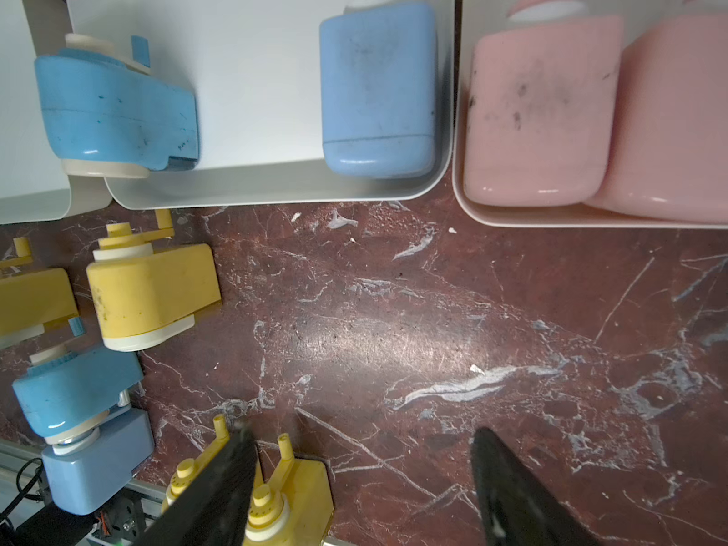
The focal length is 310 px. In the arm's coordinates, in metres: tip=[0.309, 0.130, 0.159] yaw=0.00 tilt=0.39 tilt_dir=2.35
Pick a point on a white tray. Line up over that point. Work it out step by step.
White tray: pixel (237, 50)
Where the gripper would land: (418, 302)
Gap right in the image ≈ -0.142 m
Gap up in the image ≈ 0.174 m
Image right, in the arm's axes = (cos(yaw), sin(yaw)) = (cos(0.00), sin(0.00)) = (1.000, 0.000)
Image up, in the arm's axes = (-sin(yaw), cos(yaw)) = (0.000, 1.000)
Move = gap right · image right + gap up · image up = -0.142 · (1.000, 0.000) + 0.174 · (0.000, 1.000) = (-0.142, 0.174) m
Target = tip + move = (0.309, 0.130) + (-0.142, 0.174) = (0.167, 0.304) m
Distance to move = √((-0.142)² + 0.174²) = 0.225 m
Lined up to begin with (within 0.02 m)? 0.225 ≥ 0.02, so no
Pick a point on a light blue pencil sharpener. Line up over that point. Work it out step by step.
Light blue pencil sharpener: pixel (121, 129)
Where the gripper would land: (418, 302)
Gap right in the image ≈ -0.188 m
Gap up in the image ≈ 0.111 m
Image right, in the arm's axes = (cos(yaw), sin(yaw)) = (cos(0.00), sin(0.00)) = (1.000, 0.000)
Image up, in the arm's axes = (-sin(yaw), cos(yaw)) = (0.000, 1.000)
Move = gap right · image right + gap up · image up = -0.188 · (1.000, 0.000) + 0.111 · (0.000, 1.000) = (-0.188, 0.111) m
Target = tip + move = (0.309, 0.130) + (-0.188, 0.111) = (0.121, 0.241) m
Distance to move = √((-0.188)² + 0.111²) = 0.218 m
Lined up to begin with (within 0.02 m)? 0.218 ≥ 0.02, so no
